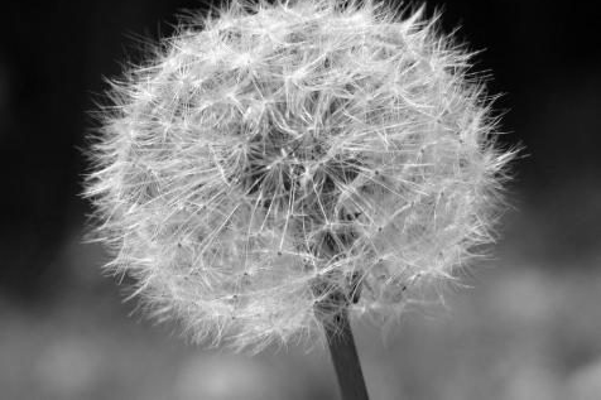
point (x=138, y=266) distance to camera = 19 centimeters.
the dandelion seed at (x=294, y=165) depth value = 17 centimeters.
point (x=357, y=148) depth estimate = 17 centimeters.
point (x=244, y=135) depth (from camera) = 17 centimeters.
point (x=251, y=51) range from camera = 18 centimeters.
